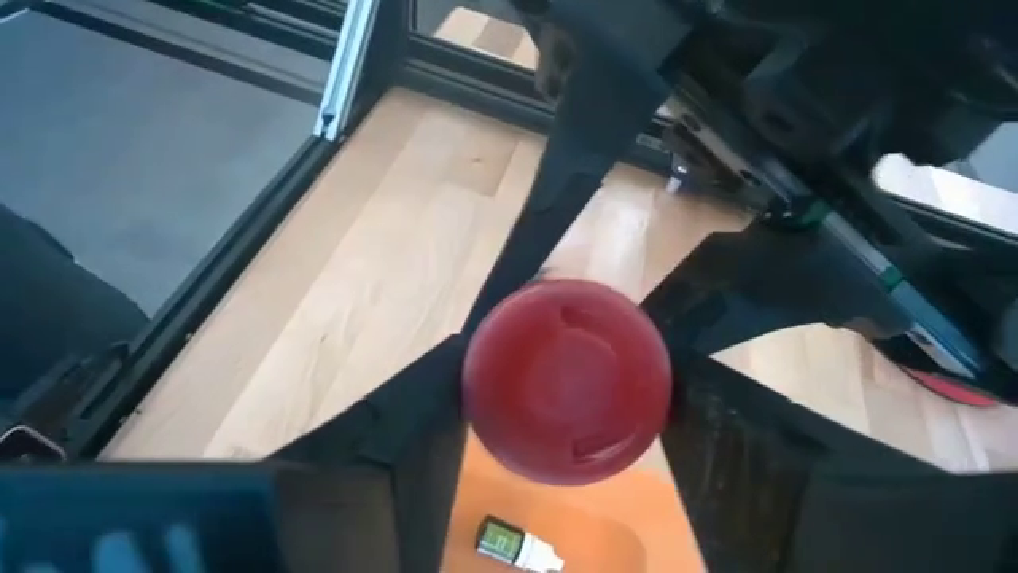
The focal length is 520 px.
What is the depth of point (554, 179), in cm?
11.8
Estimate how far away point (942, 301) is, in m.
0.126
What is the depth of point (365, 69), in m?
0.473
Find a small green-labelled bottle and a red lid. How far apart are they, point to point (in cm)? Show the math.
Small green-labelled bottle: pixel (517, 545), depth ≈ 27.8 cm
Red lid: pixel (565, 379), depth ≈ 8.9 cm
Gap across the image ≈ 12.4 cm
Depth gap = 27.8 - 8.9 = 18.9 cm
Distance = √(gap across the image² + depth gap²) = √(12.4² + 18.9²) = 22.6 cm
